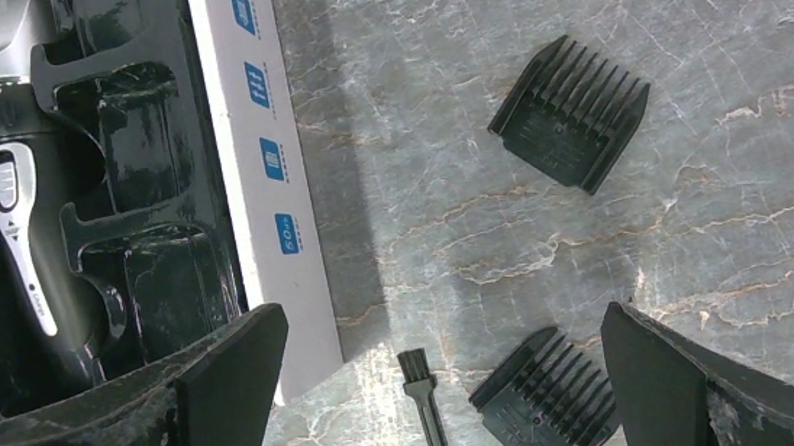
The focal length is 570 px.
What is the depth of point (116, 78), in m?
0.208
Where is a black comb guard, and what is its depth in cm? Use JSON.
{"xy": [571, 115], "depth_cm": 21.8}
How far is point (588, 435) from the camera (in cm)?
22.1
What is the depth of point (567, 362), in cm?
22.9
